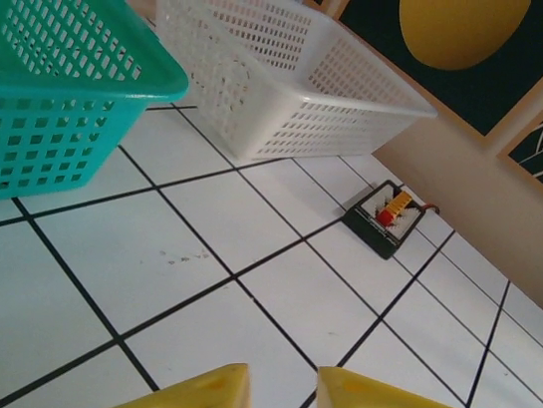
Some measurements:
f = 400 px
With the camera held level facing south, which way from centre lies the teal basket at (51, 55), east or west? Answer: east
When adding a border on one side to centre the teal basket at (51, 55), which side is left without a border, left or right? Answer: right
